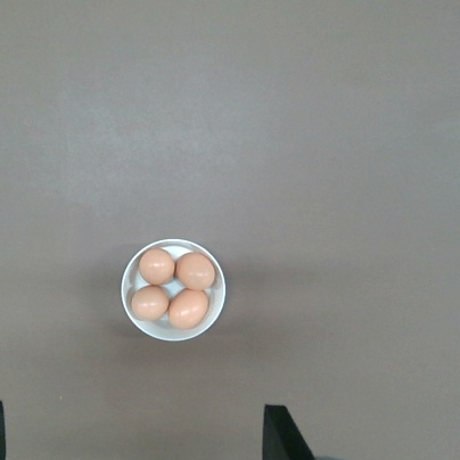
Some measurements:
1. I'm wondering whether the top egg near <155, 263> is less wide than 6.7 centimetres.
Yes.
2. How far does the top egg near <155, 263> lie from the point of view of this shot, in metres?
It's roughly 0.496 metres from the lens.
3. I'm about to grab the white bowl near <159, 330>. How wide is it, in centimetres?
Looks like 12.1 centimetres.
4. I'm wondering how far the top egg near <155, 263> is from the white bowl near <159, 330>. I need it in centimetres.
About 8.4 centimetres.
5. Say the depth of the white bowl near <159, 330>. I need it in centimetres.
52.2 centimetres.
